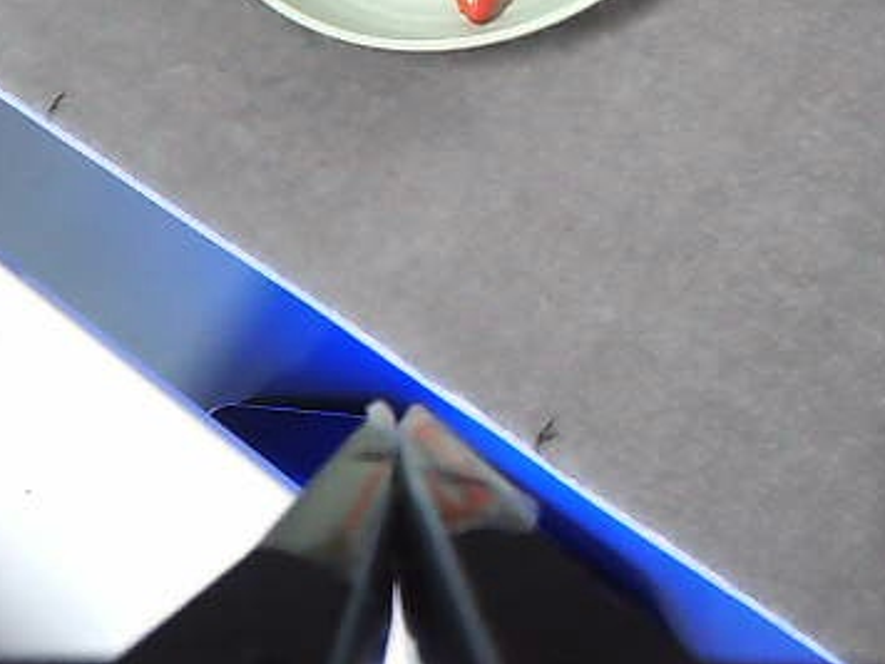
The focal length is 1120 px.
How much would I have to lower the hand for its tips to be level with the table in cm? I'd estimate 21.1 cm.
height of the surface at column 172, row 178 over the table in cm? Its height is 0.0 cm.
